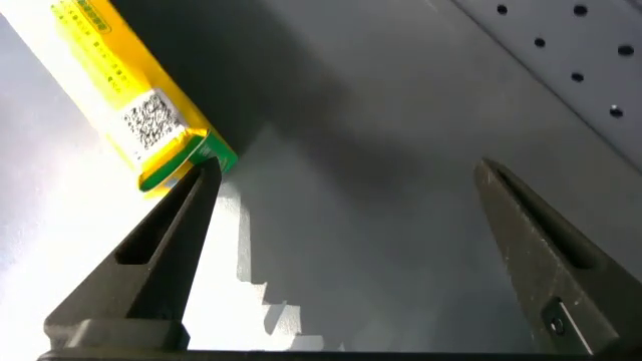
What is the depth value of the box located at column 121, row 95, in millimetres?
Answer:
Approx. 118 mm.
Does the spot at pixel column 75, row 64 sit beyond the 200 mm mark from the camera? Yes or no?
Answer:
No.
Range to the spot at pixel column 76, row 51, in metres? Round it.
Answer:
Approx. 0.12 m.
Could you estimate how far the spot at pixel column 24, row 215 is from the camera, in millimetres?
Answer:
Approx. 150 mm.
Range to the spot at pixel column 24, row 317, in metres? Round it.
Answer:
Approx. 0.14 m.
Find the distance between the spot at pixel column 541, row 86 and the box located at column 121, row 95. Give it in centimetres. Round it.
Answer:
Approx. 20 cm.
